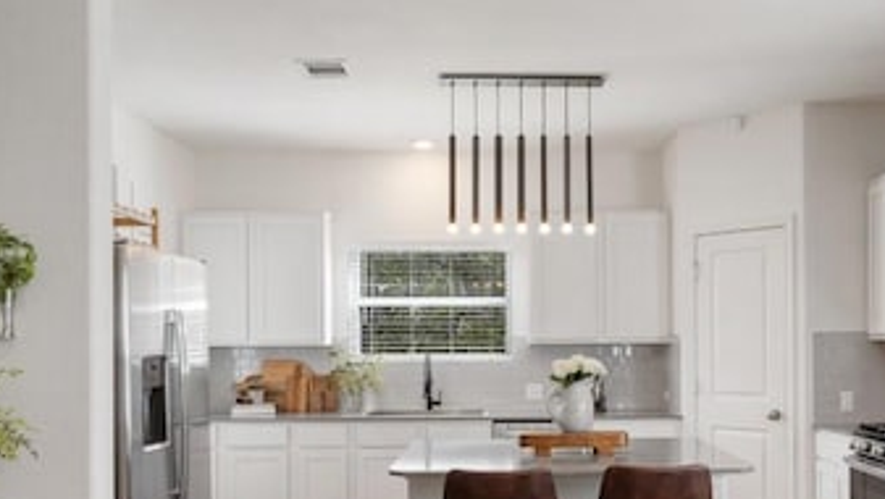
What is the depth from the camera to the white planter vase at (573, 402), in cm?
423.0
